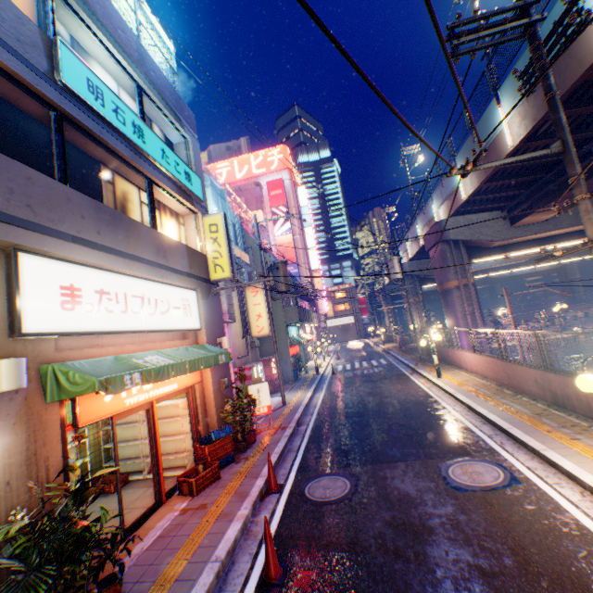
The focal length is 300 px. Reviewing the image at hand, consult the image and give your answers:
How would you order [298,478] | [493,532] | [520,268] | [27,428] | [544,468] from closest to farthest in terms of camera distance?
[27,428], [493,532], [544,468], [298,478], [520,268]

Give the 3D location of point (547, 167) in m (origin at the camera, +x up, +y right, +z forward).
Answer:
(6.37, 12.35, 14.61)

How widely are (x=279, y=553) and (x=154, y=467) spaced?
3740 mm

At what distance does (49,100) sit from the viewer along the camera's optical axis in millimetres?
5516

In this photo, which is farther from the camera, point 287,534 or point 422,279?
point 422,279

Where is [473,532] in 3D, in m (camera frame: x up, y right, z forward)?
(-3.78, 2.85, 4.76)

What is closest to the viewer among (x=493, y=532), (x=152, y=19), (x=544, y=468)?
(x=493, y=532)

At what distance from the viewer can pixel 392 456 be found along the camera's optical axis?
783cm

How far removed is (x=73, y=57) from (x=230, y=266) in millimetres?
6414

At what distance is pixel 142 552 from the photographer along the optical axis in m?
5.31

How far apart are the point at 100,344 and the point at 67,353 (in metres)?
1.04

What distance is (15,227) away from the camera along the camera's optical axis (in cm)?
443

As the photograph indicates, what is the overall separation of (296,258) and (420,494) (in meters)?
39.2

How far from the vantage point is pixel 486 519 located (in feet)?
16.4

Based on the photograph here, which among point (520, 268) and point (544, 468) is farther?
point (520, 268)

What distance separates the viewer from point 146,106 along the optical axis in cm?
959

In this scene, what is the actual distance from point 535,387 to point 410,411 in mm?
4033

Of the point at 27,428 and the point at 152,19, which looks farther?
the point at 152,19

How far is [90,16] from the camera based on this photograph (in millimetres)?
6992

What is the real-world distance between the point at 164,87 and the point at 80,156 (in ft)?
16.5

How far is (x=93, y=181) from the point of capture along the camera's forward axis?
701cm

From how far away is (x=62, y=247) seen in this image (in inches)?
203

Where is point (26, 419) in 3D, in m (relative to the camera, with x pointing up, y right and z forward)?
(-1.81, -3.97, 4.36)
